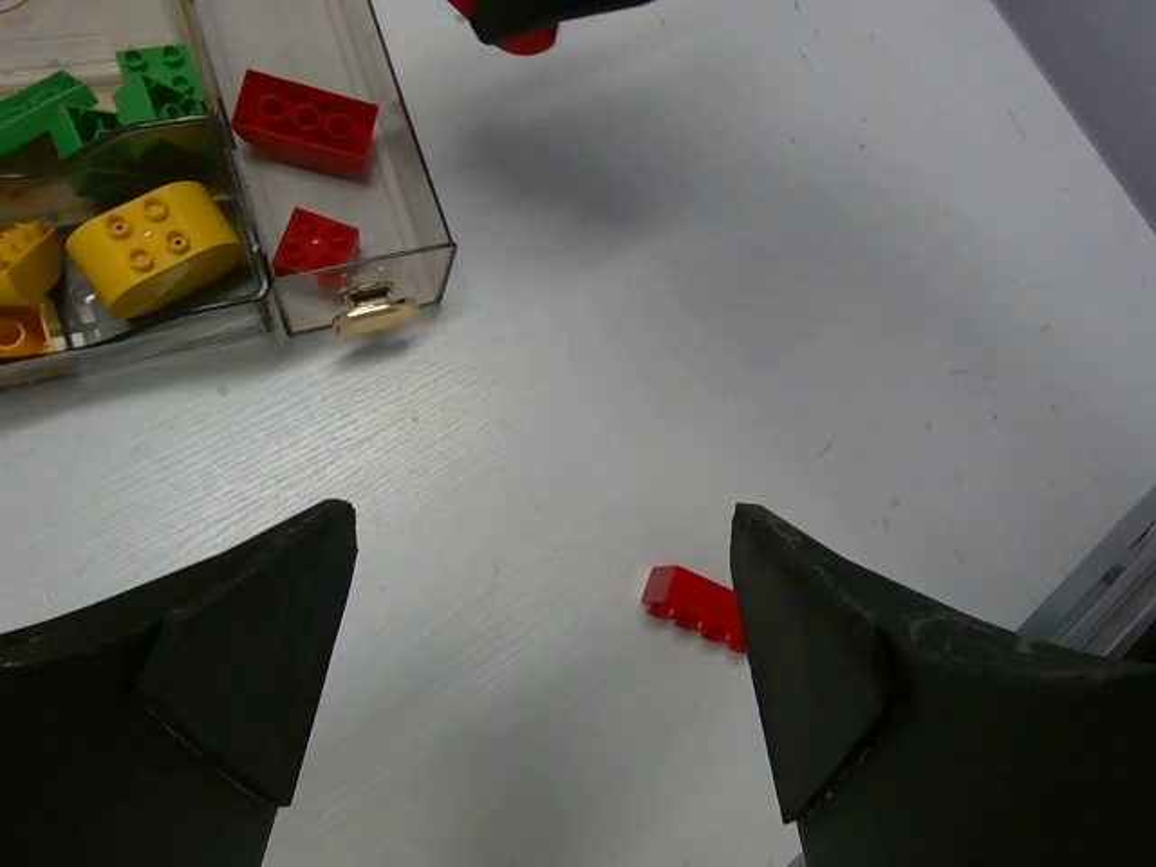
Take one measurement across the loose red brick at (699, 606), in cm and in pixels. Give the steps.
True size ≈ 2.8 cm
Edges: (689, 631), (711, 579)
Size in pixels = √((711 − 689)² + (631 − 579)²) = 56 px
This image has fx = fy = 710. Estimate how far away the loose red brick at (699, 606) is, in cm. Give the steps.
Depth = focal length × true size ÷ size in pixels = 710 × 2.8 ÷ 56 = 35.5 cm
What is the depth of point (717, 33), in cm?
45.4
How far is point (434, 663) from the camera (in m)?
0.332
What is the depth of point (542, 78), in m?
0.413
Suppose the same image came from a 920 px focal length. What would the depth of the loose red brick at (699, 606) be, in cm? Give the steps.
Depth = focal length × true size ÷ size in pixels = 920 × 2.8 ÷ 56 = 46.0 cm
